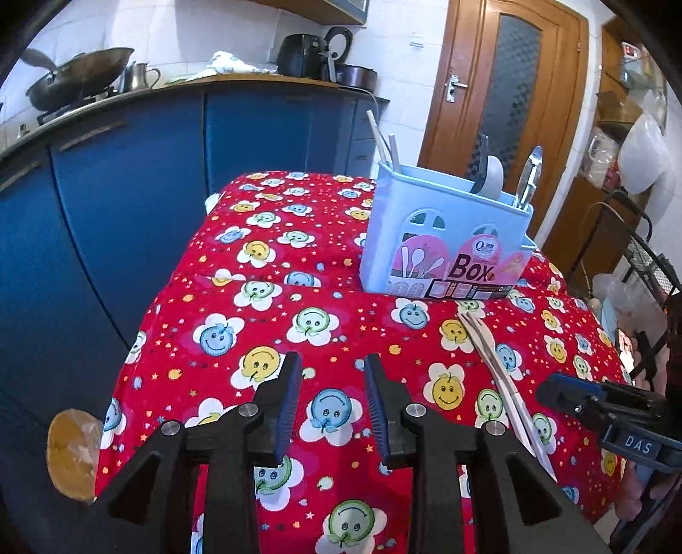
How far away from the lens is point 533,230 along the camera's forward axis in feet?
4.10

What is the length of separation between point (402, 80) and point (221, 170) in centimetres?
126.7

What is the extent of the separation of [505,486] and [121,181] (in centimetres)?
64.2

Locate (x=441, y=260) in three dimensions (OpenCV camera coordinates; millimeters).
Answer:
(93, -28, 216)

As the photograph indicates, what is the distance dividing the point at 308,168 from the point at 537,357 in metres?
1.01

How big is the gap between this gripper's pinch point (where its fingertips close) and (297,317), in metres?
0.08

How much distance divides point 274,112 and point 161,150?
391 millimetres

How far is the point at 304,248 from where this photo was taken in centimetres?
27.8

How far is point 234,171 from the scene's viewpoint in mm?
659

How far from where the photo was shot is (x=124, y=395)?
0.414 feet

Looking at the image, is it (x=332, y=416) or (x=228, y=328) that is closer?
(x=332, y=416)

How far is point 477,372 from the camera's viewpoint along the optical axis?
18.2 cm

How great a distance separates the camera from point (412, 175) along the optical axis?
8.98 inches

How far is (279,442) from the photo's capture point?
0.226 ft

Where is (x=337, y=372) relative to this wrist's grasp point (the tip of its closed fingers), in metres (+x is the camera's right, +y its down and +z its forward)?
(0.002, 0.020, 0.042)

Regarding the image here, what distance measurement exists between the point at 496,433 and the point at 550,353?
225mm

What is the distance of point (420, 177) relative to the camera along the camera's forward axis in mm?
229

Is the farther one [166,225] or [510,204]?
[166,225]

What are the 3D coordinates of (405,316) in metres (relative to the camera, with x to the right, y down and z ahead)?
(0.060, 0.021, 0.219)

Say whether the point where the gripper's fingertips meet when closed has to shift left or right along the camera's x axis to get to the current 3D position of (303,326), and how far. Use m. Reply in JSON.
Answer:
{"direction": "left", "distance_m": 0.024}

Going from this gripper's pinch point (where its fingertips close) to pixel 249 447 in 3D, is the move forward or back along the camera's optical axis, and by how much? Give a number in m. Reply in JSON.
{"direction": "back", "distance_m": 0.066}

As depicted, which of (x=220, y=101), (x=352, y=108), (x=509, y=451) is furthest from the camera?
(x=352, y=108)

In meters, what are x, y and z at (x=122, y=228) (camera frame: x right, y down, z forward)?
(-0.462, -0.139, 0.422)

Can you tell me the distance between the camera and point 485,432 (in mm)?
62

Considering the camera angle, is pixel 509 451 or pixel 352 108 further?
pixel 352 108

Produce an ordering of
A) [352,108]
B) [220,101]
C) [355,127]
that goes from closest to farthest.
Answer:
[220,101], [352,108], [355,127]

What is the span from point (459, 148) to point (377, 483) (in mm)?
1606
